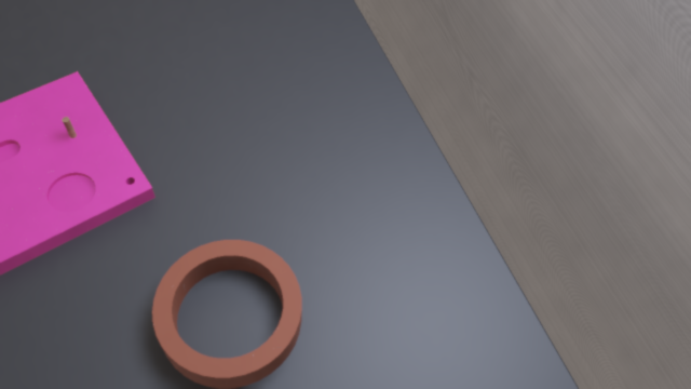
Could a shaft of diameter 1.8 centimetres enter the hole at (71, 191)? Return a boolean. true
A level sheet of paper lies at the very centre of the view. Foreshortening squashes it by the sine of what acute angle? 57°
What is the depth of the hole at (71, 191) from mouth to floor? 0.4 centimetres
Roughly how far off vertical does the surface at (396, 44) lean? 0°
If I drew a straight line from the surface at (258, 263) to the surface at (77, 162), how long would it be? 17.3 centimetres
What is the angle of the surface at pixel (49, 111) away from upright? 90°
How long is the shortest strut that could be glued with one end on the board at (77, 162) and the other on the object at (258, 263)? 7.1 centimetres
